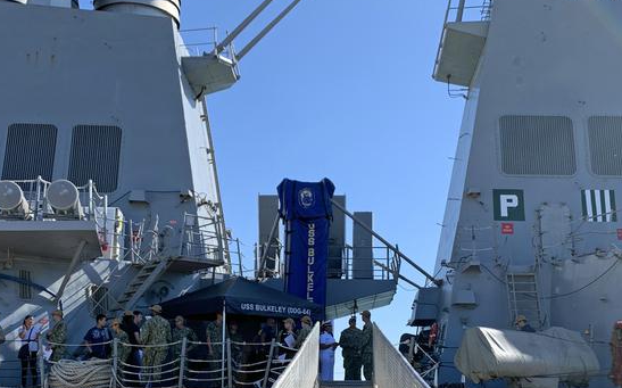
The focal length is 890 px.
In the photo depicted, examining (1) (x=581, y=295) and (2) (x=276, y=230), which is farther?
(2) (x=276, y=230)

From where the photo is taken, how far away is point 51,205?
36.3 feet

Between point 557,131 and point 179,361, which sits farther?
point 557,131

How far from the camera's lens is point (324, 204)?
15029mm

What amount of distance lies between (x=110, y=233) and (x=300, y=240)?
11.5 feet

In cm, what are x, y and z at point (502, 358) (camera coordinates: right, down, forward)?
(213, 184, 990)

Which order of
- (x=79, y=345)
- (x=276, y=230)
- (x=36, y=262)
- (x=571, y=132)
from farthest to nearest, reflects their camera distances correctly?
1. (x=276, y=230)
2. (x=571, y=132)
3. (x=36, y=262)
4. (x=79, y=345)

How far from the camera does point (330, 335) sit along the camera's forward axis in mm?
12569

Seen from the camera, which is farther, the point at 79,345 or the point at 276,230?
the point at 276,230

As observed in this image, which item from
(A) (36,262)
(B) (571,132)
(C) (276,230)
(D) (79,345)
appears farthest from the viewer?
(C) (276,230)

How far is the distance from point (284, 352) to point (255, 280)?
13.9 ft

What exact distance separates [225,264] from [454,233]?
378 cm

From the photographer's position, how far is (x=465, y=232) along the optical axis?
14026 millimetres

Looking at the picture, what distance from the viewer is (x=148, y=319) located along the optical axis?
430 inches

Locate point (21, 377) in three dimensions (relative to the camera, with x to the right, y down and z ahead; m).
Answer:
(-3.62, 2.28, 11.16)

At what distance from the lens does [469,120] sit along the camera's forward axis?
16.0 meters

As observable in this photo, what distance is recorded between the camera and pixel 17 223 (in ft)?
35.8

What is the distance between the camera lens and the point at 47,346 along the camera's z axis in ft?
35.2

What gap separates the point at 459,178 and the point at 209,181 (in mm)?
5213

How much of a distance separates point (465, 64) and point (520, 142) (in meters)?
2.65

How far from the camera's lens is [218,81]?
55.7 ft

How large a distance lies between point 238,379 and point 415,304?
465 cm

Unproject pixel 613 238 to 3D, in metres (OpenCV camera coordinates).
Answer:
(4.60, 0.67, 13.49)
